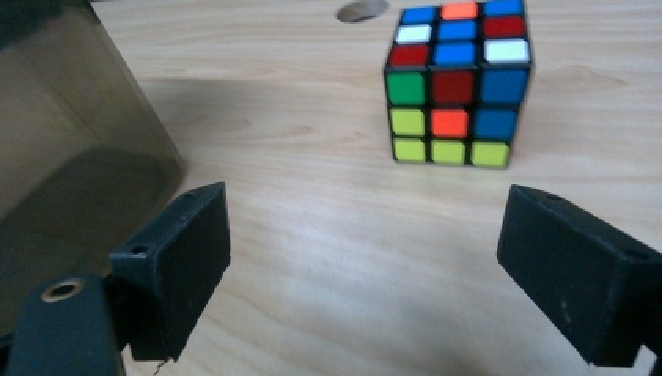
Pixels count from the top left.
which is deeper the cube at [456, 82] or pixel [370, 205] Answer: pixel [370, 205]
depth from camera for pixel [474, 62]
Report lengths in centimeters. Leave out the unit. Answer: 13.2
distance camera pixel [419, 103]
Report lengths in centimeters. Leave out the unit. Answer: 15.0
Looking at this photo, what's the depth of pixel [497, 19]? Report lengths in centimeters. Leave out the unit. Answer: 14.7
Say the depth of pixel [442, 21]. Report lengths in centimeters. Leave out the unit. Answer: 15.7
